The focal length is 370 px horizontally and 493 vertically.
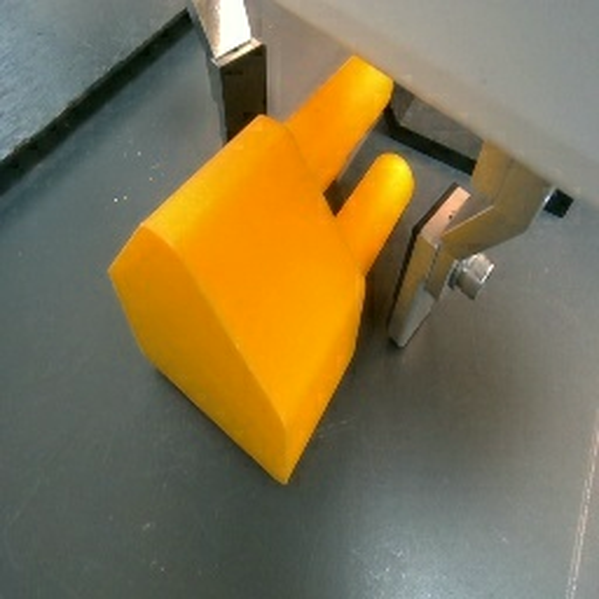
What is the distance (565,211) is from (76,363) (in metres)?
0.199

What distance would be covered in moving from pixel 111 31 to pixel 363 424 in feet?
0.679

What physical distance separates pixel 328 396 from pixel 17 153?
0.578 feet

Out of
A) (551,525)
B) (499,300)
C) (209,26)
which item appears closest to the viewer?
(551,525)

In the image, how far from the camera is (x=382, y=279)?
144mm

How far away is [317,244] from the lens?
0.094 m

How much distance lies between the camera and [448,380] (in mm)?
125

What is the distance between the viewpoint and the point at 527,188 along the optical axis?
0.346 ft

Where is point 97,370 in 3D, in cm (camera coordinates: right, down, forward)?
(-7.1, 1.9, 13.1)

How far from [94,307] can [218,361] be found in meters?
0.083

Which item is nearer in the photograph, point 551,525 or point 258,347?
point 258,347

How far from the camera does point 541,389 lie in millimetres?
122

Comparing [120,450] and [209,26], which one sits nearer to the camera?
[120,450]

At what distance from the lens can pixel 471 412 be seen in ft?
0.391

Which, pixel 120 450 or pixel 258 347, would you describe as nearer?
pixel 258 347

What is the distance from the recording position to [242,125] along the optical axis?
194 millimetres

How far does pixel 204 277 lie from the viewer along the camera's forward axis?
75 mm

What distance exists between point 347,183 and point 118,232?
0.341 feet

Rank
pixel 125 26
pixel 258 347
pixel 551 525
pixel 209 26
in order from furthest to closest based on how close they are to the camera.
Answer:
pixel 125 26 → pixel 209 26 → pixel 551 525 → pixel 258 347

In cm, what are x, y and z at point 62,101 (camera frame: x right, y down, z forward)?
(-11.8, -7.7, 18.6)

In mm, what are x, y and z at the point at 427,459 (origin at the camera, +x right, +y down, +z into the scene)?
(42, 37, 113)

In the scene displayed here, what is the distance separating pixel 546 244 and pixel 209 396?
0.460ft

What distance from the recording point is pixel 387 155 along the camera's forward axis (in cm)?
14.6
